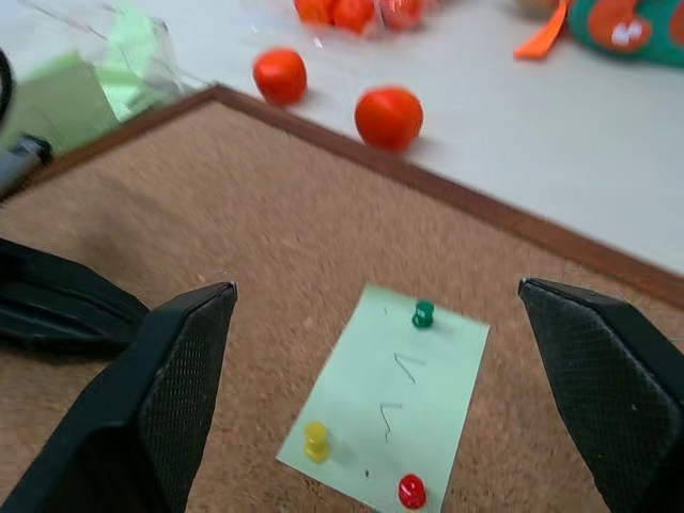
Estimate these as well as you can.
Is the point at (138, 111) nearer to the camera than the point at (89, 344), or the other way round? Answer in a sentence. Between the point at (89, 344) and the point at (138, 111), the one more in the foreground is the point at (89, 344).
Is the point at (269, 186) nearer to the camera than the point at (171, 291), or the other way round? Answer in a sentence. Between the point at (171, 291) and the point at (269, 186), the one more in the foreground is the point at (171, 291).
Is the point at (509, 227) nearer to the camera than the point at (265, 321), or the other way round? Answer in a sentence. Between the point at (265, 321) and the point at (509, 227), the one more in the foreground is the point at (265, 321).
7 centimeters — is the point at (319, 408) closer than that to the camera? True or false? false
